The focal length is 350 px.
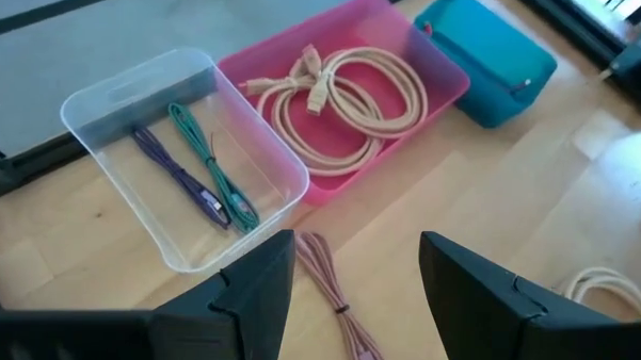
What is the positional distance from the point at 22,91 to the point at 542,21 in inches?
64.55

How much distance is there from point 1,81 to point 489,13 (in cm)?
162.9

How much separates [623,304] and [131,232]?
56.9 cm

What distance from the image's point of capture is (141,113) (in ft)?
1.207

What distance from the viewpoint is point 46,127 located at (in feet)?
4.043

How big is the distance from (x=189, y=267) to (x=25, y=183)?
0.181 metres

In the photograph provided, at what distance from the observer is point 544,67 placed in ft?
1.596

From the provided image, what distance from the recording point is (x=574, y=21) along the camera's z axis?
2.024 feet

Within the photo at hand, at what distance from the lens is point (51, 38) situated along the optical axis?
54.96 inches

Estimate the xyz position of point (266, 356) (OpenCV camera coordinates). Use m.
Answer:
(-0.012, 0.039, 0.075)

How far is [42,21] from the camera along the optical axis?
4.658 ft

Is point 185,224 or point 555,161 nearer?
point 185,224

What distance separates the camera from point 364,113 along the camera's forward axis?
44.1 cm

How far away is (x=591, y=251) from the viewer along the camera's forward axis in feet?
1.418

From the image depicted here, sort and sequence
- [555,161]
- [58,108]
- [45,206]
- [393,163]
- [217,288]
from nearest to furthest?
[217,288] < [45,206] < [393,163] < [555,161] < [58,108]

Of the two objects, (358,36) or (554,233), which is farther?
(358,36)

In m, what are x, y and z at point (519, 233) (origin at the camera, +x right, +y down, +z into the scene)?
(0.248, 0.067, 0.423)

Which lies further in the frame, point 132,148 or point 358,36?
point 358,36

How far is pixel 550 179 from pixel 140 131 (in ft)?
1.721

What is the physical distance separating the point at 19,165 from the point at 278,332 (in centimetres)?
37.5

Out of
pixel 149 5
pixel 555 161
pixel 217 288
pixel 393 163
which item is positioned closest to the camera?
pixel 217 288

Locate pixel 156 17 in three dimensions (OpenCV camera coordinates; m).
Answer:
(-0.730, -0.722, 1.539)

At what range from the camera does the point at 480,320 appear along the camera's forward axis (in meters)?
0.071
